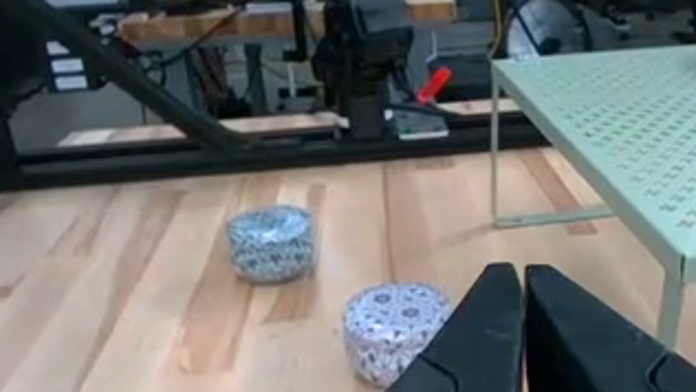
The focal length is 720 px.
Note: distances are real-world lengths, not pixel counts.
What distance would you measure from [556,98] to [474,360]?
0.390m

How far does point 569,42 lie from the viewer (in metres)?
3.419

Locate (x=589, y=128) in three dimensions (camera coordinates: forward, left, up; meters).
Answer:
(0.377, -0.131, 0.037)

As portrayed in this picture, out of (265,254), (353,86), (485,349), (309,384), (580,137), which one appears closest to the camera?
(485,349)

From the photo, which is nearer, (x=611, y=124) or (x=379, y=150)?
(x=611, y=124)

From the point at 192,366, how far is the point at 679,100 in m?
0.336

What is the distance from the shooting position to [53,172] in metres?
0.765

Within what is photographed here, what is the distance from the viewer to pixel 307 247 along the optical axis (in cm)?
53.3

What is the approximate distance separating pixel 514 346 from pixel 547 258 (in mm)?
466

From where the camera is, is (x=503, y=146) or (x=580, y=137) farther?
(x=503, y=146)

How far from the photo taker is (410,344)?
389mm

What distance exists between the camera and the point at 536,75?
1.619 feet

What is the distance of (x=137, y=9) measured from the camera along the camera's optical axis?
1.830 meters

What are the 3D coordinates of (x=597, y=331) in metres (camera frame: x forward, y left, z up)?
(0.079, -0.028, -0.015)

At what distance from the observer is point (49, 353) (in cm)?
49.0

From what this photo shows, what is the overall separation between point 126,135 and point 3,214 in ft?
0.644

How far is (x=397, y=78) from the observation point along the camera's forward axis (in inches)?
29.58

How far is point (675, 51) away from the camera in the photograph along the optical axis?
0.521 meters

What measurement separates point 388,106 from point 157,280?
0.313 metres

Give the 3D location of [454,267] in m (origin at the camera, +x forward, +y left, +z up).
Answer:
(0.528, -0.080, -0.053)

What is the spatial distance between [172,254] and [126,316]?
0.088 metres

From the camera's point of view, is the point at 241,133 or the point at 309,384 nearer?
the point at 309,384

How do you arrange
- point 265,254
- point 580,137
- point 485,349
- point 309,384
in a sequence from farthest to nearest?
1. point 265,254
2. point 309,384
3. point 580,137
4. point 485,349
